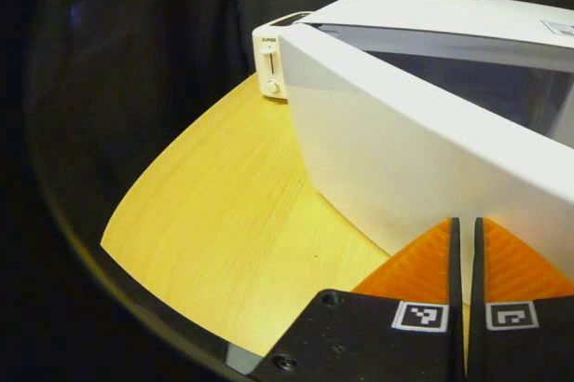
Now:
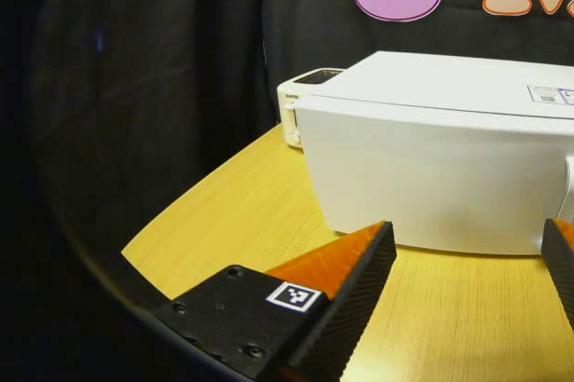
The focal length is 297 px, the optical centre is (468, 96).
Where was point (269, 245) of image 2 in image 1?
[250, 213]
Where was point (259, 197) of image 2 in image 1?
[234, 155]
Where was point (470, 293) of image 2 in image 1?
hidden
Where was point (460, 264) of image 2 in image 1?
hidden
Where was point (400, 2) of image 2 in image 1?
out of view
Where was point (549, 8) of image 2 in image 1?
out of view
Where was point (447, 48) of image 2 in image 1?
out of view
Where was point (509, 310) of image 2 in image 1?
hidden
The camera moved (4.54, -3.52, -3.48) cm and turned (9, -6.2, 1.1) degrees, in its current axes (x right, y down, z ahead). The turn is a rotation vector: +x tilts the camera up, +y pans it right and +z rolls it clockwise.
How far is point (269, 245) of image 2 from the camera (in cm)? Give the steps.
Match in image 1: (250, 213)
Lens distortion: too large to triangulate
Depth ~ 31.2 cm
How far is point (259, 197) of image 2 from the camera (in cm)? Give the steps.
Match in image 1: (234, 155)
Lens distortion: too large to triangulate
Depth ~ 40.8 cm
